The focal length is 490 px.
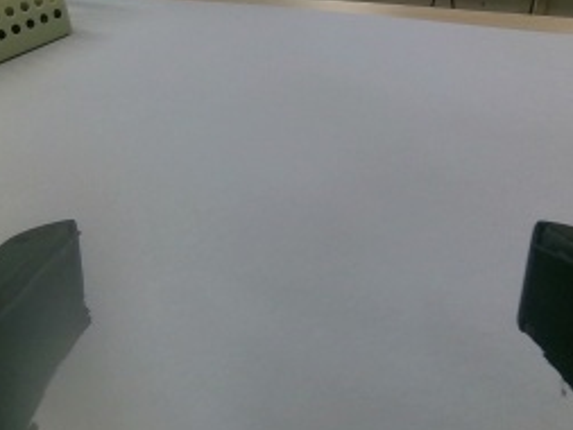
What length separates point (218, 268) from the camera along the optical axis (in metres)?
0.20

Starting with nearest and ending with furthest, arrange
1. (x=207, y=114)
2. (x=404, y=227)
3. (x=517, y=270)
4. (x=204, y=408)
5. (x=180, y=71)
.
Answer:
(x=204, y=408) → (x=517, y=270) → (x=404, y=227) → (x=207, y=114) → (x=180, y=71)

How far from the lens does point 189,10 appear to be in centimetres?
49.0

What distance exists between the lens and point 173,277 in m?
0.20

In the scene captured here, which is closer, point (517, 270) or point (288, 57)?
point (517, 270)

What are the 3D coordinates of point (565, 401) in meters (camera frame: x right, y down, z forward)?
(0.083, 0.056, 0.153)

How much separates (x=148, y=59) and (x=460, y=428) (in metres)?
0.35

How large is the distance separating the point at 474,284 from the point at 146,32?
378 millimetres

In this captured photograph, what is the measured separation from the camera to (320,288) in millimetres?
194

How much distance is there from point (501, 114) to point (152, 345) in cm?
22.7

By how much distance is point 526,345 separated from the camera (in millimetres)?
168

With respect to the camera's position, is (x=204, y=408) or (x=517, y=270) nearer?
(x=204, y=408)

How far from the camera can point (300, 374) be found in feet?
0.54

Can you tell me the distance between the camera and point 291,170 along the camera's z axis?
25.7 cm

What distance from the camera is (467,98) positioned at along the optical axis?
30.2 centimetres

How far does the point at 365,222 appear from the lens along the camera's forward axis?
0.728 ft

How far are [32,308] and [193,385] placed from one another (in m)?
0.10

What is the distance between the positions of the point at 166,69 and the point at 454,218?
0.26 metres

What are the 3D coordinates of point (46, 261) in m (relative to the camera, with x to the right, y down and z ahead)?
(-0.038, 0.007, 0.076)

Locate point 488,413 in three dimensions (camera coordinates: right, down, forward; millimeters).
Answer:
(60, 59, 151)

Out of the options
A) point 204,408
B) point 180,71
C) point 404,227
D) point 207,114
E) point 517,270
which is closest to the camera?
point 204,408

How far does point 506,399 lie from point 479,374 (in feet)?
0.03

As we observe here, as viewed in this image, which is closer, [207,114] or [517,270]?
[517,270]
